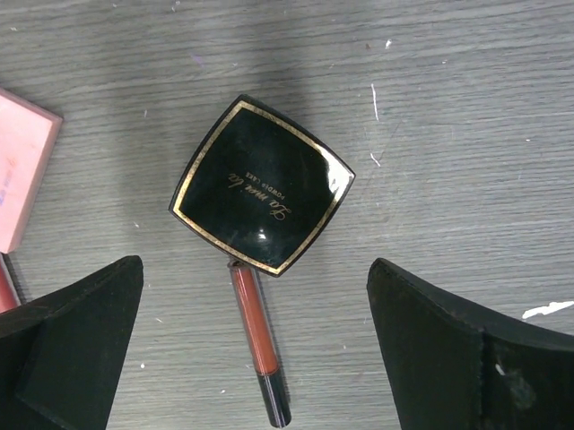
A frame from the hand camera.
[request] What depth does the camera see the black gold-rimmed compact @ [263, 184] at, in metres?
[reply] Approximately 0.167 metres.
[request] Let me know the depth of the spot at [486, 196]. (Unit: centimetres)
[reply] Roughly 19.8 centimetres from the viewpoint.
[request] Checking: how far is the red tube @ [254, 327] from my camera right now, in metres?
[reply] The red tube @ [254, 327] sits about 0.205 metres away.
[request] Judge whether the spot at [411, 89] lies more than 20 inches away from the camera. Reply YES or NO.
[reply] NO
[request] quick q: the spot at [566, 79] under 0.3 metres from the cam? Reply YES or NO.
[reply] YES
